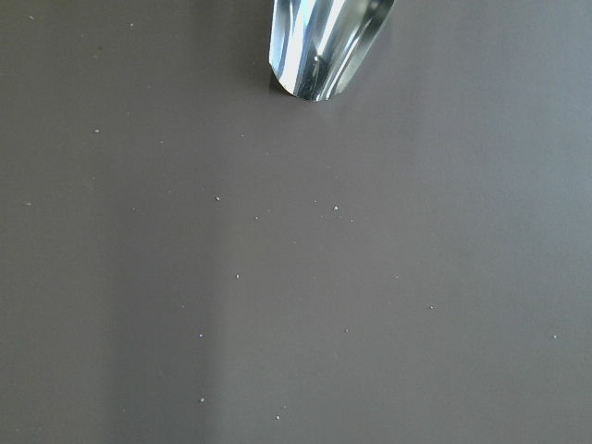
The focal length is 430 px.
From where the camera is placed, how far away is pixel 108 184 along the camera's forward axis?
0.368 meters

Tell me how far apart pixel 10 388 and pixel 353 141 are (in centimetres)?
36.6

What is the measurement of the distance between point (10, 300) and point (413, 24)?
0.424 m

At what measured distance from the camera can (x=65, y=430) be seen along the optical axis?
14.50 inches

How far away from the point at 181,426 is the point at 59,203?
22.0cm

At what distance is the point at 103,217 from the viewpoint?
368 millimetres

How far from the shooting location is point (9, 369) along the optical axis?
36.6 cm

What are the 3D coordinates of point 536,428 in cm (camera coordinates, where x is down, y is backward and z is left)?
(18.7, -38.2, -21.5)

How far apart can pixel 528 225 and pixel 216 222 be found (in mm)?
276

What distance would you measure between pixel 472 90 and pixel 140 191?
11.98 inches

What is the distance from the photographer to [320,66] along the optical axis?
357 millimetres

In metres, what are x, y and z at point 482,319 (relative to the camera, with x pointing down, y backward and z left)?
(0.088, -0.380, -0.164)

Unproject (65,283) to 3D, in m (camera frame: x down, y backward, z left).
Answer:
(0.054, -0.367, 0.199)

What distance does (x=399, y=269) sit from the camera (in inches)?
14.84

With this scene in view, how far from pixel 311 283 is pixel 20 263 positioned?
0.250 metres

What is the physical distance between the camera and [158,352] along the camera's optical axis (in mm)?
370

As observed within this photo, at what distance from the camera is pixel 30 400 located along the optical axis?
36.7cm

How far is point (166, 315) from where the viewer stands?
0.370 m
